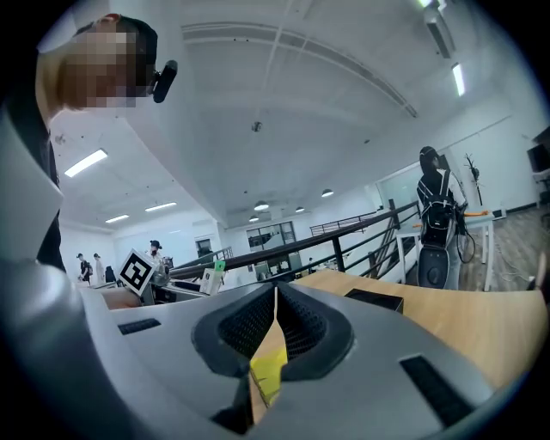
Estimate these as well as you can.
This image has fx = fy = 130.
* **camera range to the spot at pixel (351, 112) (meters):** 2.46
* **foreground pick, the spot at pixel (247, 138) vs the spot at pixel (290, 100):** spot at pixel (290, 100)
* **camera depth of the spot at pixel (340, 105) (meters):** 2.26
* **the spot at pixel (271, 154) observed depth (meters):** 3.79
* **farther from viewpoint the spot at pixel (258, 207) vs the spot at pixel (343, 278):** spot at pixel (258, 207)
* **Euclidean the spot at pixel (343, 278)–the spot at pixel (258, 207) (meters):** 4.03
